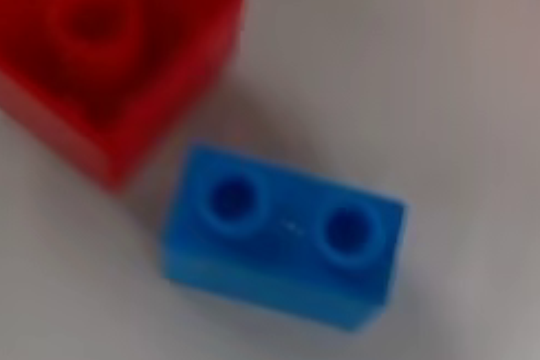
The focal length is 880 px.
If the image centre were the origin and the x-axis pointed right, would the red brick at 91,29's x value be negative or positive?
A: negative B: positive
A

To decrease the gap between the red brick at 91,29 and the small blue two-stud brick at 283,237 by moving only the red brick at 91,29, do I sweep it left or right in the image?
A: left B: right
B

In image coordinates where y increases downward, which object has the bigger y value: the small blue two-stud brick at 283,237 or the red brick at 91,29?
A: the small blue two-stud brick B: the red brick
A

